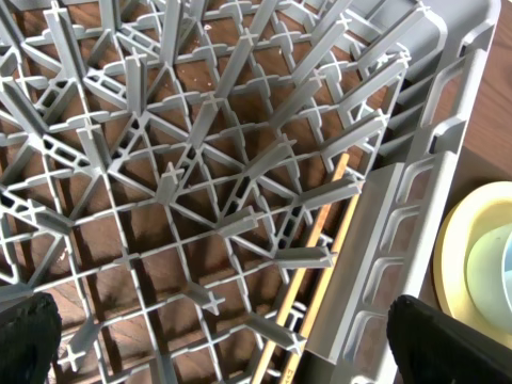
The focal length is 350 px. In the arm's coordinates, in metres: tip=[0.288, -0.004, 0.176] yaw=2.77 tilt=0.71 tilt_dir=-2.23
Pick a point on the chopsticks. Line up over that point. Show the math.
Chopsticks: at (317, 225)
Going straight down, the gripper lands at: (161, 286)
Gap right in the image ~ 0.124 m
Gap up in the image ~ 0.051 m
Image right, in the arm's axes = (cos(yaw), sin(yaw)) = (cos(2.77), sin(2.77)) = (-0.932, 0.363)
Image up, in the arm's axes = (-sin(yaw), cos(yaw)) = (-0.363, -0.932)
Move = gap right * image right + gap up * image up = 0.124 * (-0.932, 0.363) + 0.051 * (-0.363, -0.932) = (-0.134, -0.003) m
Target = tip + move = (0.288, -0.004) + (-0.134, -0.003) = (0.154, -0.007) m
Length of the move = sqrt((-0.134)**2 + (-0.003)**2) = 0.134 m
Lined up to begin with (within 0.02 m)? 0.134 >= 0.02, so no
